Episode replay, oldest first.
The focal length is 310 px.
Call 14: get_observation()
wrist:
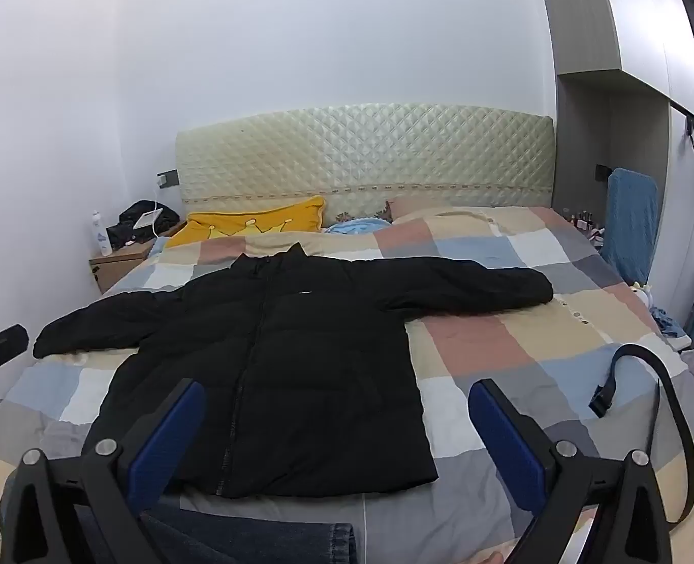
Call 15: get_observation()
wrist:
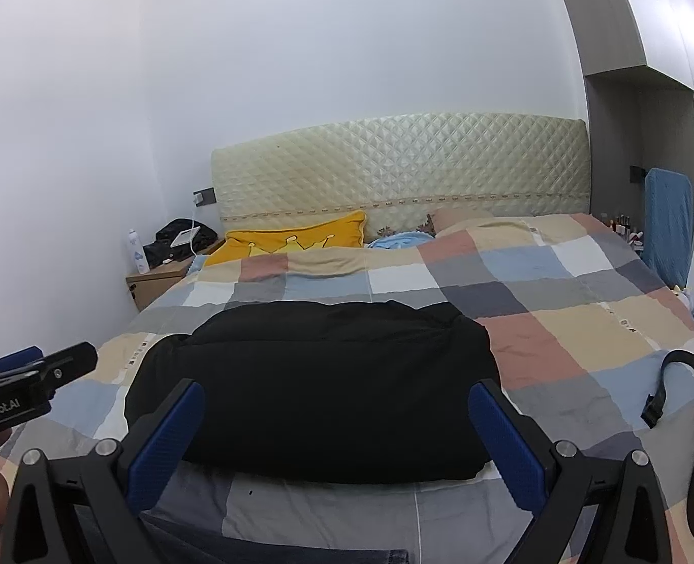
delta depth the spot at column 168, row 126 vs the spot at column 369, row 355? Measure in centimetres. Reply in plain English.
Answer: Depth-wise, the spot at column 168, row 126 exceeds the spot at column 369, row 355 by 97.5 centimeters.
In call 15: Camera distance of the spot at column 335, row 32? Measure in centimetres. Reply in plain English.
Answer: The spot at column 335, row 32 lies at roughly 106.5 centimeters from the camera.
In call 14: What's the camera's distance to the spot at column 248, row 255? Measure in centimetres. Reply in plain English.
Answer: From the look of it, the spot at column 248, row 255 is 99.8 centimeters from the camera.
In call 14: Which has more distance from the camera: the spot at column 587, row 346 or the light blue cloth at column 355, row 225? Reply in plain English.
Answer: Of the light blue cloth at column 355, row 225 and the spot at column 587, row 346, the one sitting further away is the light blue cloth at column 355, row 225.
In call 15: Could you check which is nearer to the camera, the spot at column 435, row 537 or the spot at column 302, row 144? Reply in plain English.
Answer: Comparing how far the spot at column 435, row 537 and the spot at column 302, row 144 are from the camera, the nearer is the spot at column 435, row 537.
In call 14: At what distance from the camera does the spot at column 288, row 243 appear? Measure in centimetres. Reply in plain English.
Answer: From the lens, the spot at column 288, row 243 is about 102.0 centimeters away.
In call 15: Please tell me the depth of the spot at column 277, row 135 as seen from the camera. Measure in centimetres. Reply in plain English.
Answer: Relative to the camera, the spot at column 277, row 135 sits at a depth of 124.5 centimeters.
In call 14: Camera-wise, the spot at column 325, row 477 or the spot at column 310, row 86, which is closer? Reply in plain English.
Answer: Looking at the spot at column 325, row 477 and the spot at column 310, row 86, what sits nearer the lens is the spot at column 325, row 477.
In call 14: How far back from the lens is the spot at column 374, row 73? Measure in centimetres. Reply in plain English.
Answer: The z-distance from the camera to the spot at column 374, row 73 is 112.6 centimeters.
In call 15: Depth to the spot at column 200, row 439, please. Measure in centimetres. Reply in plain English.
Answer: The range from the camera to the spot at column 200, row 439 is 34.1 centimeters.
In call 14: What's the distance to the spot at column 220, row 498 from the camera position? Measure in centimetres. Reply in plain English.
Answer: The spot at column 220, row 498 has a depth from the camera of 31.1 centimeters.
